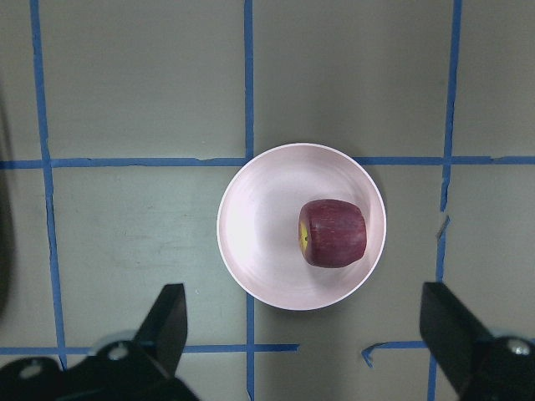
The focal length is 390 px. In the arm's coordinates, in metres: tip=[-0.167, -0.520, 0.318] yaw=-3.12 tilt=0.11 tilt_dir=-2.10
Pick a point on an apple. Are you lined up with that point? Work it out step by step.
Apple: at (331, 223)
Spot straight below the gripper: (275, 201)
Offset right in the picture ≈ 0.054 m
Offset up in the picture ≈ -0.015 m
Picture right, in the arm's axes = (cos(yaw), sin(yaw)) = (cos(-3.12), sin(-3.12)) = (-1.000, -0.022)
Picture up, in the arm's axes = (-sin(yaw), cos(yaw)) = (0.022, -1.000)
Move = offset right × picture right + offset up × picture up = 0.054 × (-1.000, -0.022) + (-0.015) × (0.022, -1.000) = (-0.054, 0.014) m
Target = tip + move = (-0.167, -0.520) + (-0.054, 0.014) = (-0.221, -0.506) m
Length of the move = √((-0.054)² + 0.014²) = 0.056 m
Lined up (within 0.02 m)? 0.056 ≥ 0.02, so no
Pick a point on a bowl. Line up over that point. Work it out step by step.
Bowl: at (264, 198)
Spot straight below the gripper: (275, 201)
Offset right in the picture ≈ -0.014 m
Offset up in the picture ≈ 0.004 m
Picture right, in the arm's axes = (cos(yaw), sin(yaw)) = (cos(-3.12), sin(-3.12)) = (-1.000, -0.022)
Picture up, in the arm's axes = (-sin(yaw), cos(yaw)) = (0.022, -1.000)
Move = offset right × picture right + offset up × picture up = -0.014 × (-1.000, -0.022) + 0.004 × (0.022, -1.000) = (0.014, -0.004) m
Target = tip + move = (-0.167, -0.520) + (0.014, -0.004) = (-0.153, -0.524) m
Length of the move = √(0.014² + (-0.004)²) = 0.015 m
Lined up before moving (within 0.02 m)? 0.015 < 0.02, so yes
